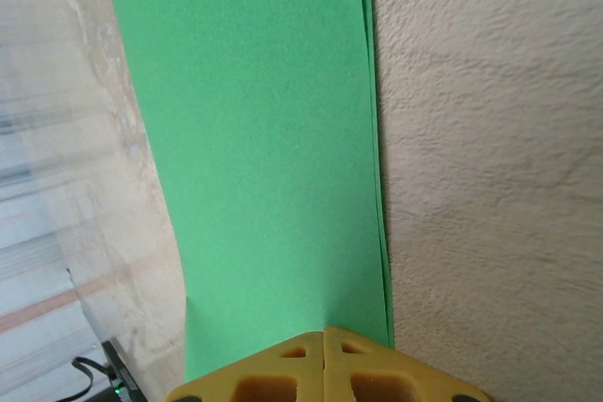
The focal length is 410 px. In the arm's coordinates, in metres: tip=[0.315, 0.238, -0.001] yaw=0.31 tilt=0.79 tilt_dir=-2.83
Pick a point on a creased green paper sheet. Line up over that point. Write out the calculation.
Creased green paper sheet: pixel (250, 52)
Where the gripper would land: (329, 347)
Error right in the image ~ -0.020 m
Error up in the image ~ 0.063 m
Image right, in the arm's axes = (cos(yaw), sin(yaw)) = (cos(0.31), sin(0.31)) = (0.952, 0.305)
Image up, in the arm's axes = (-sin(yaw), cos(yaw)) = (-0.305, 0.952)
Move = error right * image right + error up * image up = -0.020 * (0.952, 0.305) + 0.063 * (-0.305, 0.952) = (-0.038, 0.054) m
Goal = tip + move = (0.315, 0.238) + (-0.038, 0.054) = (0.277, 0.292) m
Distance to move = sqrt((-0.038)**2 + 0.054**2) = 0.066 m
Lined up to begin with (within 0.02 m)? 0.066 >= 0.02, so no
